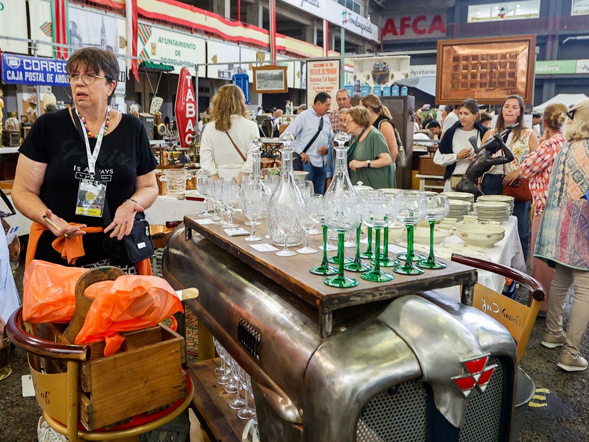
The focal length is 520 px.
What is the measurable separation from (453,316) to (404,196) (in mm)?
408

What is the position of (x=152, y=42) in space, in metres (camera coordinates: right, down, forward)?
(-2.99, -3.76, 10.70)

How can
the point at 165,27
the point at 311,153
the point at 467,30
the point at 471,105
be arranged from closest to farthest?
the point at 471,105 → the point at 311,153 → the point at 165,27 → the point at 467,30

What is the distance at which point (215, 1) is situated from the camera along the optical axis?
560 inches

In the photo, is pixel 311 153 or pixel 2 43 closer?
pixel 311 153

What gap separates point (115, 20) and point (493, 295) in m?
9.45

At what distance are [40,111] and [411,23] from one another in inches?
1020

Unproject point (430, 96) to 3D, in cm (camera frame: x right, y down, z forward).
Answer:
(684, -633, 2740)

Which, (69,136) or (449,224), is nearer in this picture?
(69,136)

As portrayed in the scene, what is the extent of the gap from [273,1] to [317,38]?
5.36m

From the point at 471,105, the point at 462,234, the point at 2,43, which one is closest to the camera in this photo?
the point at 462,234

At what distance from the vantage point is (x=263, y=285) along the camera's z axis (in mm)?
1466

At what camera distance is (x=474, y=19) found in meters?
26.8

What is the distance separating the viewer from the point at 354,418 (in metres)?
1.06

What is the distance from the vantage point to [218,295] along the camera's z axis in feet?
5.31

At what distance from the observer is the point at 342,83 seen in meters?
7.85

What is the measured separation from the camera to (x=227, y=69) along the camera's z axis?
13486mm

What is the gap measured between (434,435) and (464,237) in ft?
5.36

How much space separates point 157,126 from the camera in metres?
6.54

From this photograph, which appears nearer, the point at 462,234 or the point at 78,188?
the point at 78,188

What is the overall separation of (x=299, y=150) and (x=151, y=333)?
472cm

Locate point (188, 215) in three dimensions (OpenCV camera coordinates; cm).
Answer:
(-44, -2, 210)

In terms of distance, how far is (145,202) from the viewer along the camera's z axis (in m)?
2.12
